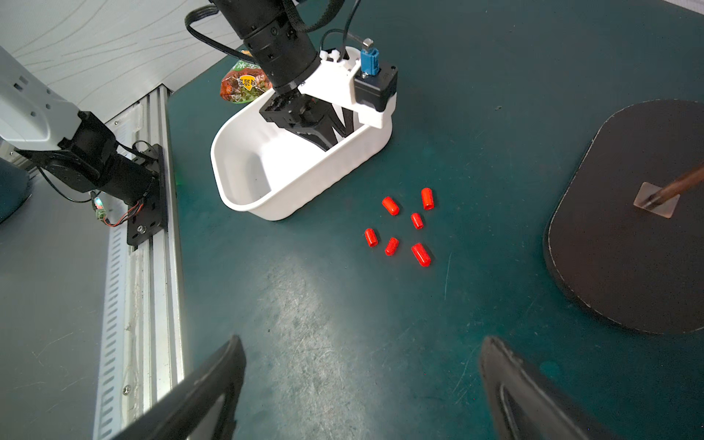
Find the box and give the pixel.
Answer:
[267, 179]

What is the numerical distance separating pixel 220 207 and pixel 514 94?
464 mm

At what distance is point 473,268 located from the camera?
0.857 feet

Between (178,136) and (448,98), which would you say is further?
(178,136)

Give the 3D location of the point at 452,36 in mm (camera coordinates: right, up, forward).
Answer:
(158, 278, 414)

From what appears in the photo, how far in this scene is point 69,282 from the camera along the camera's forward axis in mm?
428

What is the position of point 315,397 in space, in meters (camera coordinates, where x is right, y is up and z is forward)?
(-0.043, -0.174, 0.253)

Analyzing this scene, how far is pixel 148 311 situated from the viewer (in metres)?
0.355

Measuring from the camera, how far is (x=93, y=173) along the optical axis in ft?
1.182

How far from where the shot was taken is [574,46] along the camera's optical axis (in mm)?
340

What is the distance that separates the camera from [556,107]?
1.013 feet

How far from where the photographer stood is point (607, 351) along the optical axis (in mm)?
207

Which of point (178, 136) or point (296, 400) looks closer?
point (296, 400)

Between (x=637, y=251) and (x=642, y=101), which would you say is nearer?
(x=637, y=251)

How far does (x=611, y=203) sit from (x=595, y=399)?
16.0 cm

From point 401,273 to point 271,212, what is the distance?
17.8 centimetres

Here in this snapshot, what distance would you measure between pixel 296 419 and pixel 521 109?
429mm

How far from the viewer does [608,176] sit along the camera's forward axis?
24.2cm
